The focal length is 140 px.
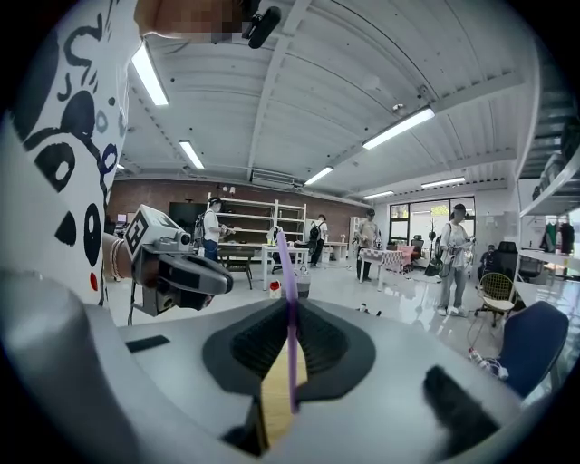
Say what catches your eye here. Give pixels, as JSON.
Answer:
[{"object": "purple straw", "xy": [285, 272]}]

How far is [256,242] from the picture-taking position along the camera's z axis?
4506 millimetres

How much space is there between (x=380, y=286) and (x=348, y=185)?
12.092ft

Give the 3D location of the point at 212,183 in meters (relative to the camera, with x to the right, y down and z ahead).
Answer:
(-2.682, -1.615, 4.073)

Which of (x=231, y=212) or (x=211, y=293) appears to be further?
(x=231, y=212)

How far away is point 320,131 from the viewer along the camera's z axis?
7.349 feet

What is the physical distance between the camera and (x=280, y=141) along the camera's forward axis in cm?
264.1

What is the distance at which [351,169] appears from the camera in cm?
352.5

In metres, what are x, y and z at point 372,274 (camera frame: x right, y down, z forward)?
(2.312, 1.225, 3.533)

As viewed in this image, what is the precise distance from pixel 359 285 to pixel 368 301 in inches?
27.91

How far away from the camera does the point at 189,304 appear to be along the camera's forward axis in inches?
6.95

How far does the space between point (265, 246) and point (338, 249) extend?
3.67 m

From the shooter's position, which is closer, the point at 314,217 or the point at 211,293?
the point at 211,293

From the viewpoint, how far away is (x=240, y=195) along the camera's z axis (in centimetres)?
435.8

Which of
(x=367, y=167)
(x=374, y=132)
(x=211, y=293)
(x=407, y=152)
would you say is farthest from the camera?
(x=367, y=167)

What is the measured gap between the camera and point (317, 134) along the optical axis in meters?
2.33

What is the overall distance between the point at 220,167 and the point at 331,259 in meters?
5.17

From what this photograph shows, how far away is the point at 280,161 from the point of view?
3.55 meters
